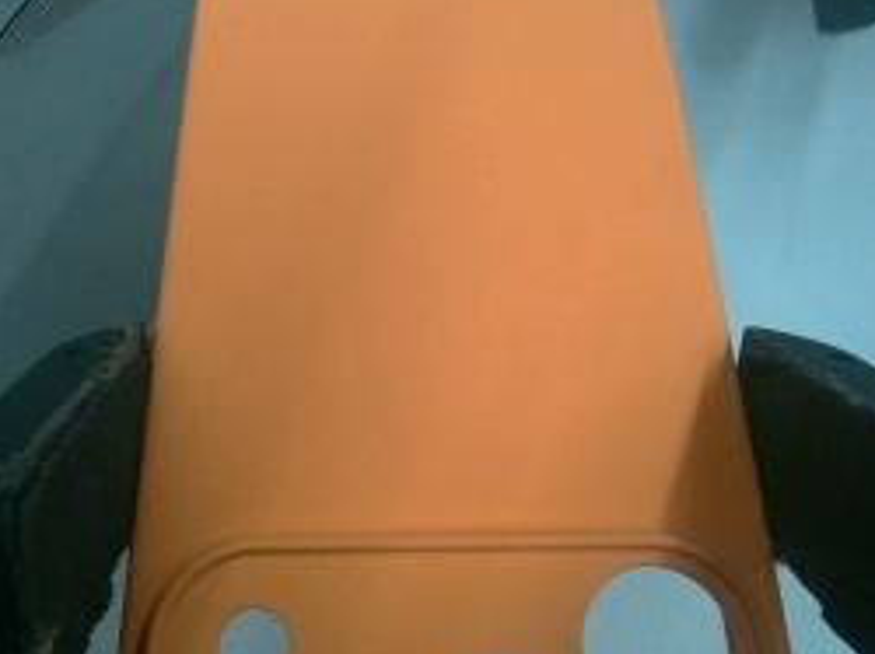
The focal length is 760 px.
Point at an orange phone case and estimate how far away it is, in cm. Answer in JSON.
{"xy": [449, 442], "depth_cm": 8.3}
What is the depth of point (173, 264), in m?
0.092
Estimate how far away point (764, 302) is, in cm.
20.0
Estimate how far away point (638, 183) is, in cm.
9.6
